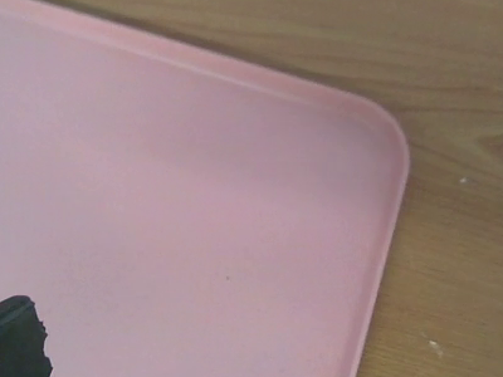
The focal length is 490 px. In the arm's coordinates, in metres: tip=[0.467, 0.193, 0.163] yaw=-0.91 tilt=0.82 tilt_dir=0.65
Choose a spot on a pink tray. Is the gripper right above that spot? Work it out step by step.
Pink tray: at (189, 202)
Going straight down, the gripper lands at: (278, 345)
Error right in the picture ≈ -0.047 m
Error up in the picture ≈ 0.067 m
Picture right, in the arm's axes = (cos(yaw), sin(yaw)) = (cos(-0.91), sin(-0.91)) = (0.614, -0.790)
Picture up, in the arm's axes = (-sin(yaw), cos(yaw)) = (0.790, 0.614)
Move = error right × picture right + error up × picture up = -0.047 × (0.614, -0.790) + 0.067 × (0.790, 0.614) = (0.024, 0.078) m
Target = tip + move = (0.467, 0.193) + (0.024, 0.078) = (0.491, 0.271) m
Length of the move = √(0.024² + 0.078²) = 0.082 m
Lined up (within 0.02 m)? 0.082 ≥ 0.02, so no
